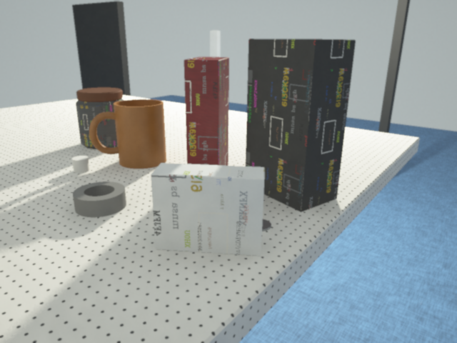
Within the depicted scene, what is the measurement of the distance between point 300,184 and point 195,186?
137 mm

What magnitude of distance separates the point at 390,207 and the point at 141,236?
2157 millimetres

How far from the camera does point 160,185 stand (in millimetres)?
302

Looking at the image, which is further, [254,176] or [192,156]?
[192,156]

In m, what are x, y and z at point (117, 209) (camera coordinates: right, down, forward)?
(-0.119, 0.041, 0.392)

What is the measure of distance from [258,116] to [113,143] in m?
0.298

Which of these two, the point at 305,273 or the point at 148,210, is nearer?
the point at 148,210

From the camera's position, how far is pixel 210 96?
0.425 meters

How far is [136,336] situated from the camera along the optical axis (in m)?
0.229

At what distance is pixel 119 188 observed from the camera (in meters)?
0.407

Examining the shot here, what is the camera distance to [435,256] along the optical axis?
1.716 m

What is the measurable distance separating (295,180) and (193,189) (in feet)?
0.451

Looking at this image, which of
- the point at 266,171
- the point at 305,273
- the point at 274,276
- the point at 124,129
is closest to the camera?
the point at 274,276

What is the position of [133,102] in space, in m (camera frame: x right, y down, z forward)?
(-0.145, -0.105, 0.557)

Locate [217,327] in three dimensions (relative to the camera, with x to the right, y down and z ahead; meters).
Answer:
(-0.007, 0.101, 0.237)

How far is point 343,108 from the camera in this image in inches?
15.43

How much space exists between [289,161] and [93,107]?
1.159 ft

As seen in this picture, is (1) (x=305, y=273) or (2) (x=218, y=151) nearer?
(2) (x=218, y=151)

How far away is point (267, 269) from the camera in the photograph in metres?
0.297

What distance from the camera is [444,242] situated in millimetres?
1834

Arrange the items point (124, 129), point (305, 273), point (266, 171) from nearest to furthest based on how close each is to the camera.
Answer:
point (266, 171) → point (124, 129) → point (305, 273)

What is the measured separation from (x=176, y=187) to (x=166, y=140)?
1.275ft

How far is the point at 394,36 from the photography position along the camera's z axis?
2.225 meters
